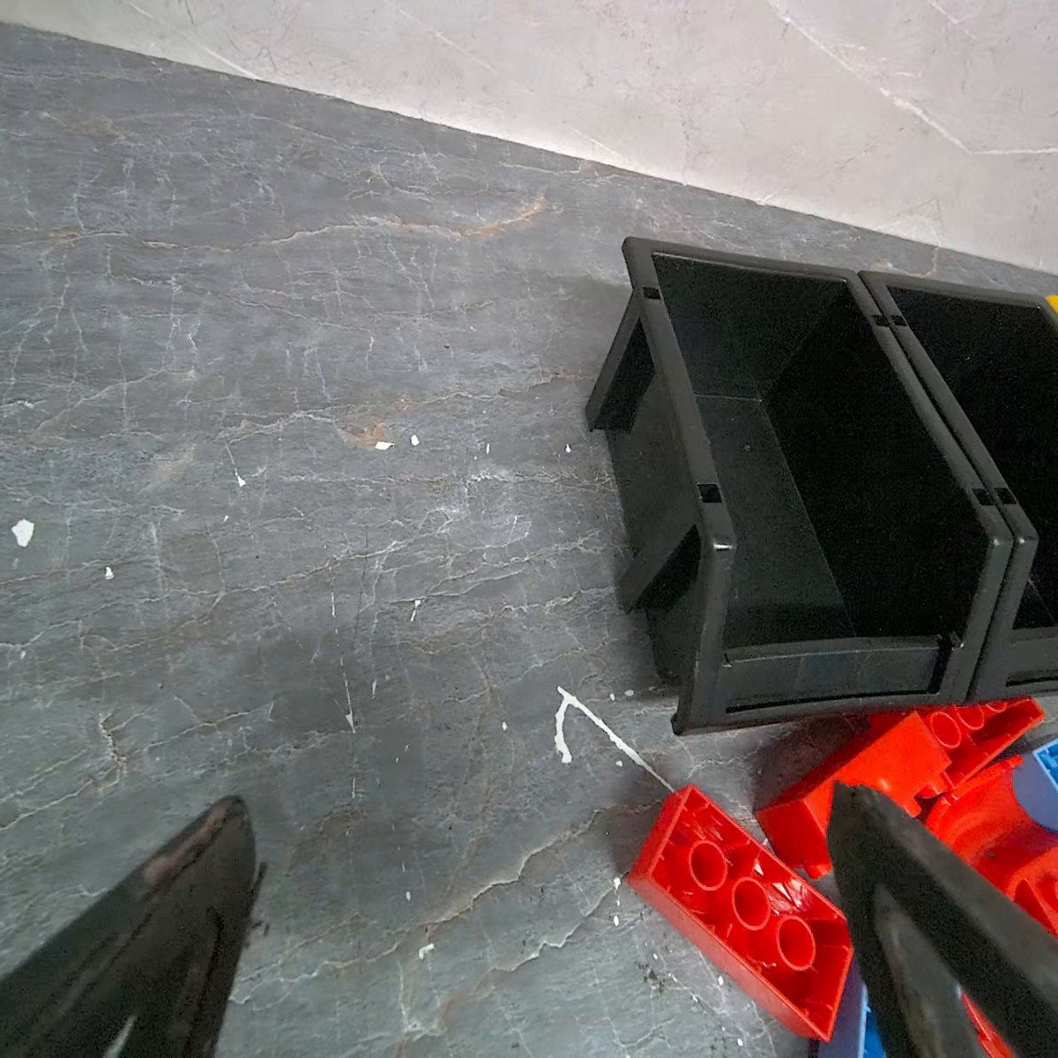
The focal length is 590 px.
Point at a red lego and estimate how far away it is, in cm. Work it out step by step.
Position in the image: (766, 927)
Edges: (713, 960), (790, 870)
Size in the image = sqrt((790 - 713)^2 + (960 - 870)^2) = 118 px
Real size ≈ 3.6 cm
Depth = focal length * real size / size in the image = 590 * 3.6 / 118 = 18.0 cm
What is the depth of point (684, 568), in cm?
21.3
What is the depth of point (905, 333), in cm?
26.0
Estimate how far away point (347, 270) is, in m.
0.322
